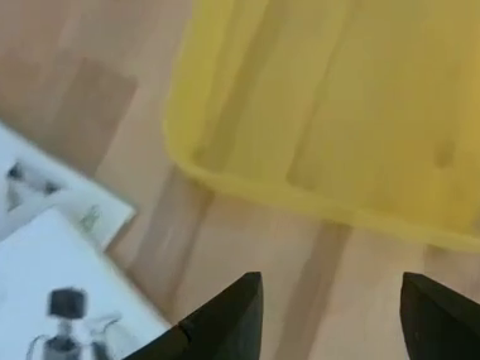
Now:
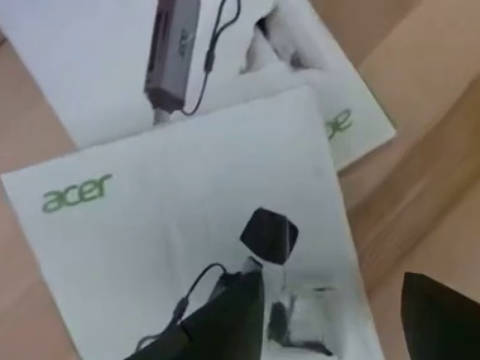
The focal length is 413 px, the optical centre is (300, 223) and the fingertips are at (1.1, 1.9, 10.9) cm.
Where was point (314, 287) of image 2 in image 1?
[109, 322]
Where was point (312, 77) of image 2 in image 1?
[63, 194]
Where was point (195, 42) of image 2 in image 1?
out of view
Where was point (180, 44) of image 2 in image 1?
out of view
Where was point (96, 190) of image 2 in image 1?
out of view
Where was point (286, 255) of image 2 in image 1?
[84, 311]
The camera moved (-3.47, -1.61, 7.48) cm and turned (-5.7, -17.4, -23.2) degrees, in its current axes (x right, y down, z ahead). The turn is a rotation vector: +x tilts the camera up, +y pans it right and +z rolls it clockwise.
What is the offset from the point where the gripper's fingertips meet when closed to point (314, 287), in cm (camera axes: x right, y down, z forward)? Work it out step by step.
Same point in image 1: (109, 322)
Lens distortion: small
With the camera's turn undone = (109, 322) rotated by (5.7, 17.4, 23.2) degrees = (232, 222)
Disparity in x = 232 - 314 = -82 px
Pixels from centre = 232 - 300 = -68 px
Depth = (focal length * move right - pixels from centre * move ahead) / disparity = (413 * (-3.47) - (-68) * 7.48) / (-82) = (-1433.11 - (-508.64)) / (-82) = -924.47 / (-82) = 11.3 cm
Right of the camera = (x - centre x) * depth / focal length = (314 - 300) * 11.3 / 413 = 0.4 cm
Down from the camera = (y - centre y) * depth / focal length = (287 - 223) * 11.3 / 413 = 1.8 cm
Offset = (right, down, depth) - fingertips = (0.4, 1.8, 11.3) - (1.1, 1.9, 10.9) = (-0.7, -0.1, 0.4) cm
Would the fingertips close on that exact spot? yes
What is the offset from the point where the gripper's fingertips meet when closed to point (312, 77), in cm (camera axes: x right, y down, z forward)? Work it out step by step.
Same point in image 1: (63, 194)
Lens distortion: small
With the camera's turn undone = (63, 194) rotated by (5.7, 17.4, 23.2) degrees = (237, 99)
Disparity in x = 237 - 312 = -75 px
Pixels from centre = 237 - 300 = -63 px
Depth = (focal length * move right - pixels from centre * move ahead) / disparity = (413 * (-3.47) - (-63) * 7.48) / (-75) = (-1433.11 - (-471.24)) / (-75) = -961.87 / (-75) = 12.8 cm
Right of the camera = (x - centre x) * depth / focal length = (312 - 300) * 12.8 / 413 = 0.4 cm
Down from the camera = (y - centre y) * depth / focal length = (77 - 223) * 12.8 / 413 = -4.5 cm
Offset = (right, down, depth) - fingertips = (0.4, -4.5, 12.8) - (1.1, 1.9, 10.9) = (-0.7, -6.4, 1.9) cm
Would the fingertips close on that exact spot? no
